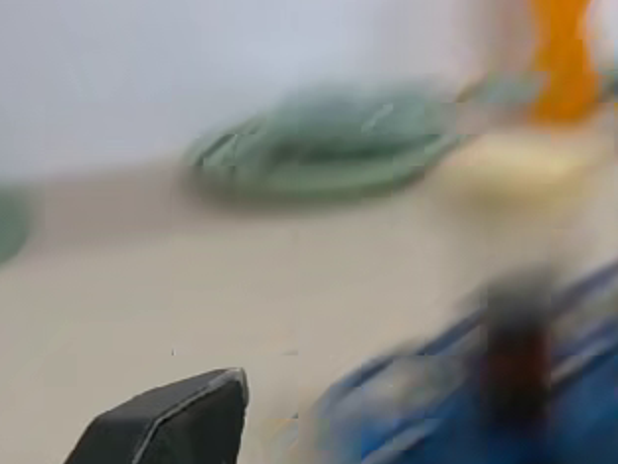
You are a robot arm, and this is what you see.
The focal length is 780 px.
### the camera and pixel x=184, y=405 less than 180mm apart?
yes

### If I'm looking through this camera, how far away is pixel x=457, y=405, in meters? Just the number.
0.212

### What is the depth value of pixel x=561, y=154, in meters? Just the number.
0.182

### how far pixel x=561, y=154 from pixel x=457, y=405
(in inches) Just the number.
3.0

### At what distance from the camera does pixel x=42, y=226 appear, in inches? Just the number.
21.3

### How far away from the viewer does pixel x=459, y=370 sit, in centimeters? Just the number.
21.2

